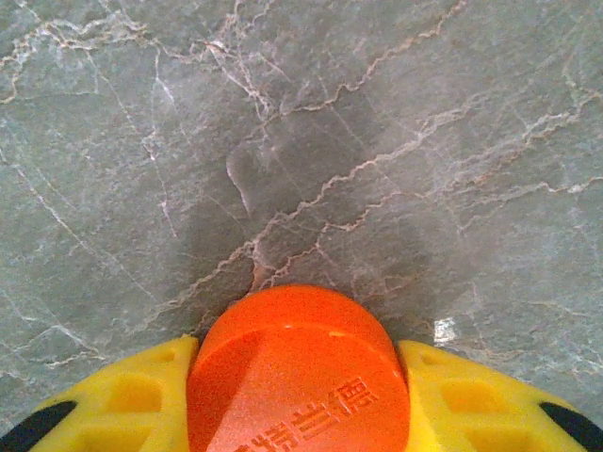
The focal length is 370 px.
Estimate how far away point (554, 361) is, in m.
0.097
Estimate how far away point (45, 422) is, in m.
0.058
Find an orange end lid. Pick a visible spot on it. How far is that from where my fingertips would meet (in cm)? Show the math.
Where the fingertips would meet: at (306, 361), depth ≈ 9.3 cm
Orange end lid: at (296, 371), depth ≈ 7.3 cm
Forward = object depth - fingertip depth = 7.3 - 9.3 = -2.0 cm
Right of the fingertips ≈ -0.2 cm
Down from the fingertips ≈ -0.5 cm
Total distance = sqrt(forward^2 + right^2 + down^2) = sqrt((-2.0)^2 + (-0.2)^2 + (-0.5)^2) = 2.1 cm
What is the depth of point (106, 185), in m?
0.084
